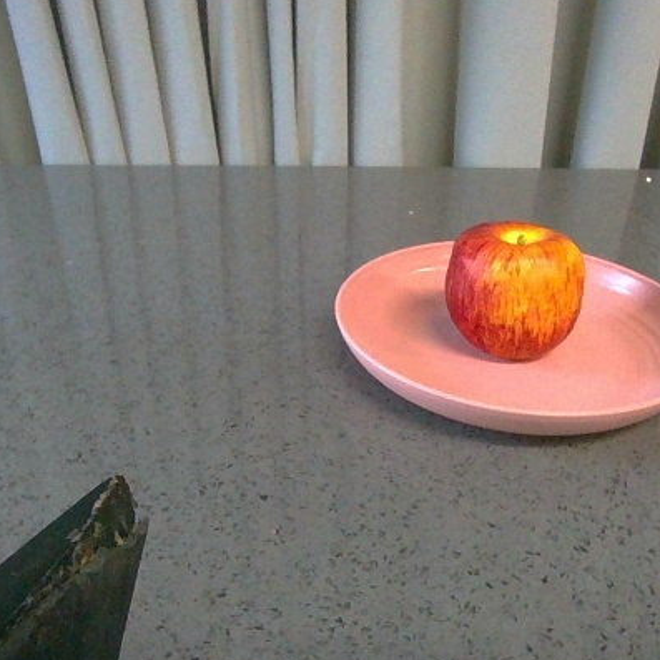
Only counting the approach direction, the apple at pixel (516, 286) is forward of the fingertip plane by 21.2 cm.
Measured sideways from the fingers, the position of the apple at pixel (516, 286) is 7.6 cm right.
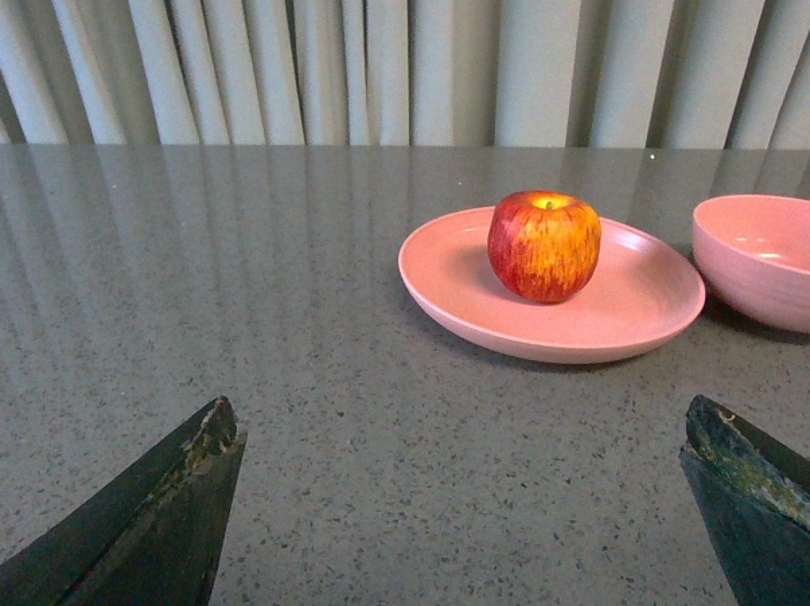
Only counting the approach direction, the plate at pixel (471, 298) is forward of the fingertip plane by 23.0 cm.
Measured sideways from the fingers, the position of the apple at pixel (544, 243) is 7.5 cm right.
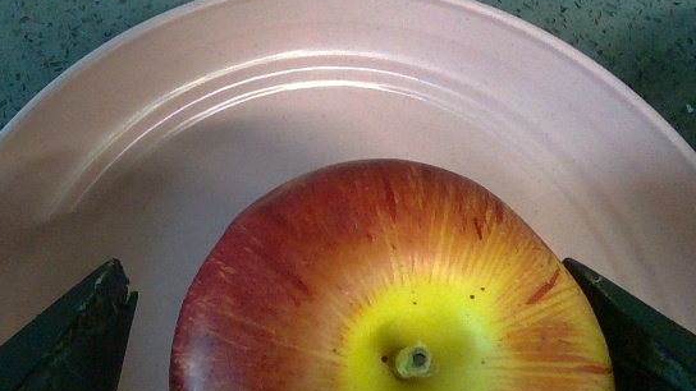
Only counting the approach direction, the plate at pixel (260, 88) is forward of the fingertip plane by 6.0 cm.
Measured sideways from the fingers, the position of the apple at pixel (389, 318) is 0.6 cm right.
